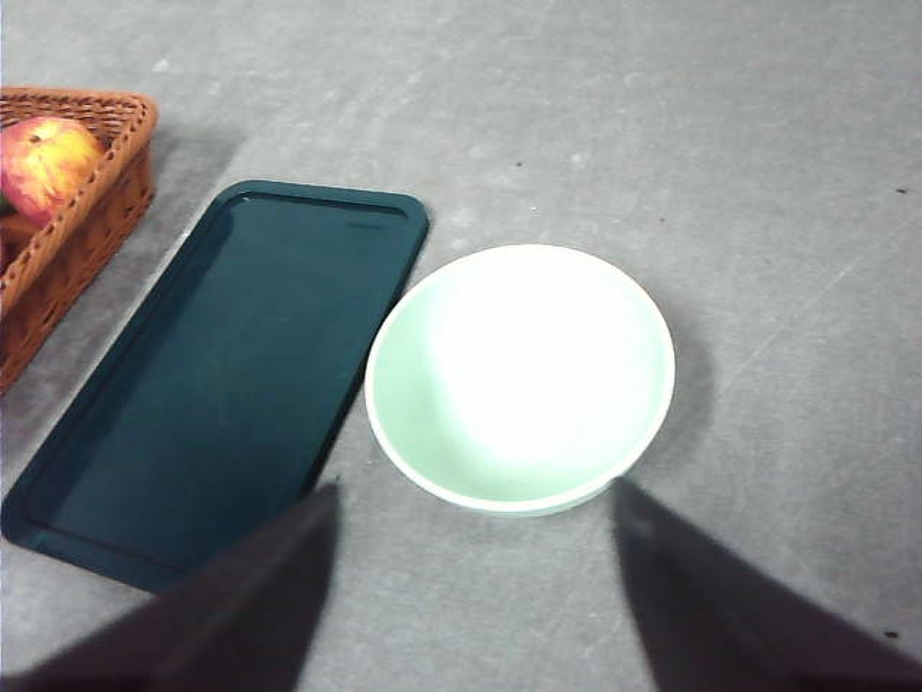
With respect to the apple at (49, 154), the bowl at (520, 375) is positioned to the right in the frame.
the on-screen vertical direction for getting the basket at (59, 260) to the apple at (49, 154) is up
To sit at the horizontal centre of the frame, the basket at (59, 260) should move right.
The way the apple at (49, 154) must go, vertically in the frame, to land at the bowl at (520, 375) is down.
